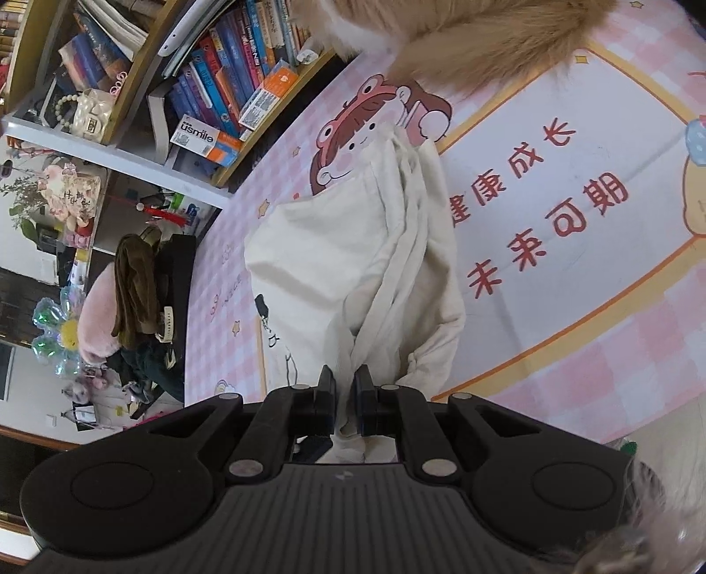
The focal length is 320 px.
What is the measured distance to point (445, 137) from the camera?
0.878 ft

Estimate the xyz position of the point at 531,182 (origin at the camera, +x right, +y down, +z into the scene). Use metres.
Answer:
(0.135, -0.080, 0.197)

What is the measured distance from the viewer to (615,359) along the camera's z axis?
132 millimetres

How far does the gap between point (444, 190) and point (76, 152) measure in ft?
2.293

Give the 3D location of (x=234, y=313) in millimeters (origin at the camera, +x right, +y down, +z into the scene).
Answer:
(-170, 31, 506)

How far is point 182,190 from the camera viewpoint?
64.0cm

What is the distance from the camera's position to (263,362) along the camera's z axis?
401 mm

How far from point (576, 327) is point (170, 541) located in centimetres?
20.3

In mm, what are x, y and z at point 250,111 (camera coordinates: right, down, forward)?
(-174, -348, 544)

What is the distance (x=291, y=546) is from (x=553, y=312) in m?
0.189

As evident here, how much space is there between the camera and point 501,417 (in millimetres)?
76

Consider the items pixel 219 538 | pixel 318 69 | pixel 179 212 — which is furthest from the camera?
pixel 179 212

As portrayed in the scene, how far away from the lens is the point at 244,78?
1.722ft

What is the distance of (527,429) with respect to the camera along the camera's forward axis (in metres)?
0.068

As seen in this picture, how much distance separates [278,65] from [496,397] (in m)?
0.624

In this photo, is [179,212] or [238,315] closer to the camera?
[238,315]

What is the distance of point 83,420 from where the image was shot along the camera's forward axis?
73.05 inches

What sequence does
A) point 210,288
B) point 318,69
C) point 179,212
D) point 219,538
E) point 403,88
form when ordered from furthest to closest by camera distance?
1. point 179,212
2. point 210,288
3. point 318,69
4. point 403,88
5. point 219,538

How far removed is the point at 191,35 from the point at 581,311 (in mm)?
652

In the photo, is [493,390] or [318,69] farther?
[318,69]

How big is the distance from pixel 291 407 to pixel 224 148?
64.2 centimetres

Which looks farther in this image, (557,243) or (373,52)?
(373,52)

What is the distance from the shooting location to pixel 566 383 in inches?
5.97
